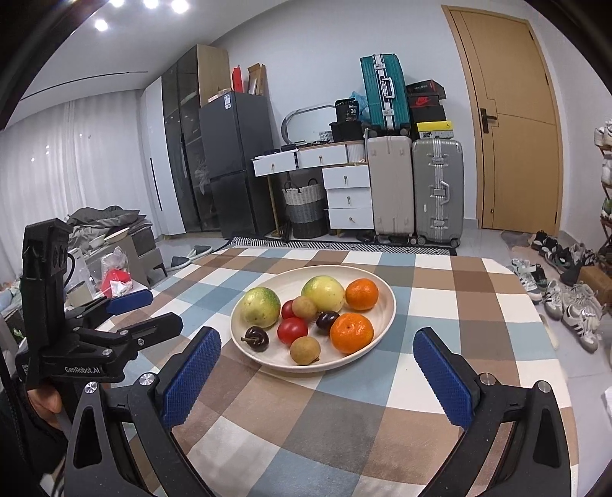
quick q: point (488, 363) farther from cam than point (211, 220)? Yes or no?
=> No.
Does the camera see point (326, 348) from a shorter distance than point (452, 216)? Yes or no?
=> Yes.
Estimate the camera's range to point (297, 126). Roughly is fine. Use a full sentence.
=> The camera sees point (297, 126) at a depth of 201 centimeters.
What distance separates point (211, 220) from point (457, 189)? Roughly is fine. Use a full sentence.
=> Point (211, 220) and point (457, 189) sit about 250 centimeters from each other.
